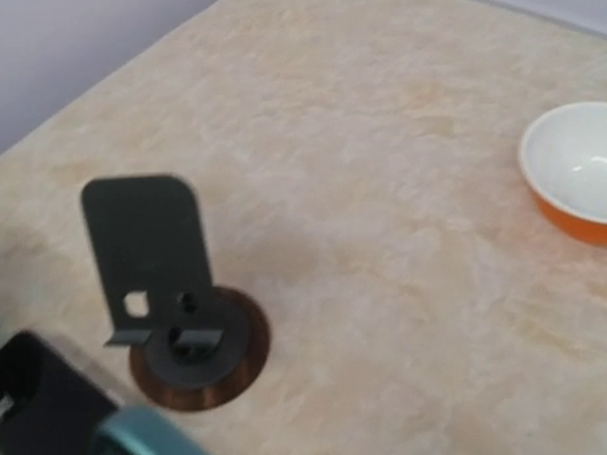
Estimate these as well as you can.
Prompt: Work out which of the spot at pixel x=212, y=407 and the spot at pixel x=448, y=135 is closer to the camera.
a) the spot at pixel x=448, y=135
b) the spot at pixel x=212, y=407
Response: b

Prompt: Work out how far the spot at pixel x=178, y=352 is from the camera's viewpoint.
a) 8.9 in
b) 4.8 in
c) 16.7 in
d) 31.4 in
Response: c

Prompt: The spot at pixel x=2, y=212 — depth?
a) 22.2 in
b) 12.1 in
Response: a

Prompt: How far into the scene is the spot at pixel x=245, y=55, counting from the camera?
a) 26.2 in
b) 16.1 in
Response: a

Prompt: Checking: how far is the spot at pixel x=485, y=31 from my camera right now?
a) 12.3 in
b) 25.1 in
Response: b

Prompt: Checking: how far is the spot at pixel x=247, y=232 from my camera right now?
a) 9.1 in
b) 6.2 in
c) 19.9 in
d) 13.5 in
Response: c

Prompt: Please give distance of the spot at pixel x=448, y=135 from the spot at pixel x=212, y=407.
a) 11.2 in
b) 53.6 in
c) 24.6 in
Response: a

